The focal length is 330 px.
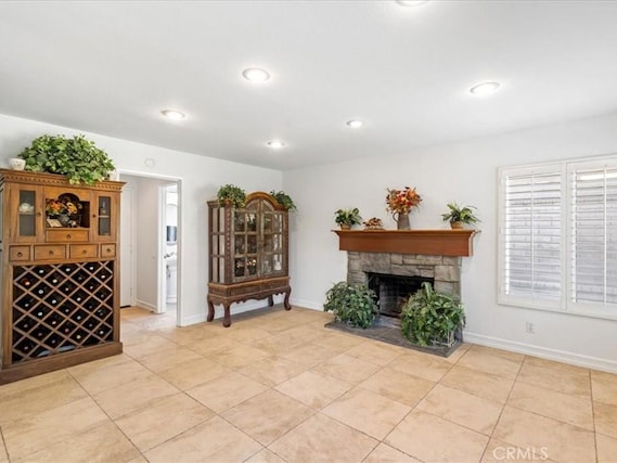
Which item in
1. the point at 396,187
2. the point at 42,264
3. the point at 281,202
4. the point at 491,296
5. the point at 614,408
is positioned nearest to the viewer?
the point at 614,408

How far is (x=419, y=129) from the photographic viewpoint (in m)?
3.54

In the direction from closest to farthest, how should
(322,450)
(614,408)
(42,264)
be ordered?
(322,450) → (614,408) → (42,264)

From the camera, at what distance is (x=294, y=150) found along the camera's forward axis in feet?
14.7

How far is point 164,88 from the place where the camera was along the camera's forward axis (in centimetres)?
257

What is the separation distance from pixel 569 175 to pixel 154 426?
4.26m

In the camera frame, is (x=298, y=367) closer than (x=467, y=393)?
No

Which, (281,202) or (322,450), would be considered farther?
(281,202)

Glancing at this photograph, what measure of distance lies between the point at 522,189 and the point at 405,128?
4.75ft

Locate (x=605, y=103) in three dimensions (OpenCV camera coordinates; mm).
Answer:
(2565, -1105, 2804)

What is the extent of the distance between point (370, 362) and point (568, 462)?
1701mm

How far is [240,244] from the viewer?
4840 millimetres

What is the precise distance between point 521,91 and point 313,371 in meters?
2.98

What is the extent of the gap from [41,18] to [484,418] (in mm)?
3671

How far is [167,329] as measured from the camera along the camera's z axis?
4.54m

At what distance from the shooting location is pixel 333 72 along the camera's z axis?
2.28m

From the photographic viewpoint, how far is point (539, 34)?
1.82m

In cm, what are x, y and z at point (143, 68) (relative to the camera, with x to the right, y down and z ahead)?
(-112, -110, 227)

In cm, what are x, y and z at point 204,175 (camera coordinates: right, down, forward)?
(-154, -84, 493)

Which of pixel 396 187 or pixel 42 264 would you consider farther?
pixel 396 187

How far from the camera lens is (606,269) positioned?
3.08 meters

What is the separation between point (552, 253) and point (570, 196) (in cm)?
59

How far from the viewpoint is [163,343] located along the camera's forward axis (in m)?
3.97
